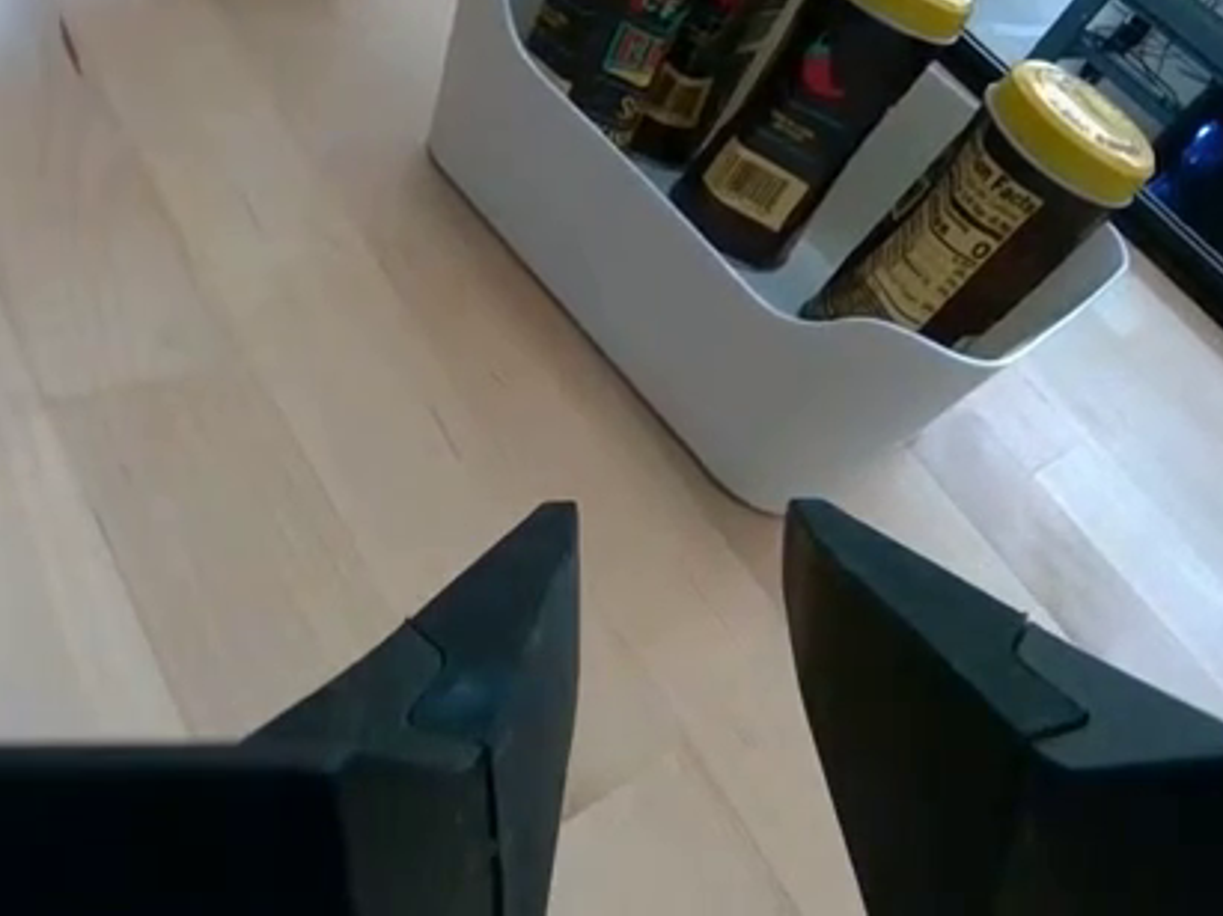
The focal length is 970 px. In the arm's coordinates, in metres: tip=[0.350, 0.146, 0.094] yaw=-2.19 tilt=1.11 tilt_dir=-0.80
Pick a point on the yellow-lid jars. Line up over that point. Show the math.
Yellow-lid jars: pixel (849, 40)
Going straight down, the gripper lands at: (456, 833)
Error right in the picture ~ 0.076 m
Error up in the picture ~ 0.202 m
Picture right, in the arm's axes = (cos(yaw), sin(yaw)) = (cos(-2.19), sin(-2.19)) = (-0.580, -0.814)
Picture up, in the arm's axes = (-sin(yaw), cos(yaw)) = (0.814, -0.580)
Move = error right * picture right + error up * picture up = 0.076 * (-0.580, -0.814) + 0.202 * (0.814, -0.580) = (0.120, -0.179) m
New position = tip + move = (0.350, 0.146) + (0.120, -0.179) = (0.470, -0.033) m
Distance to move = sqrt(0.120**2 + (-0.179)**2) = 0.216 m
Already lined up (within 0.02 m)? 0.216 >= 0.02, so no
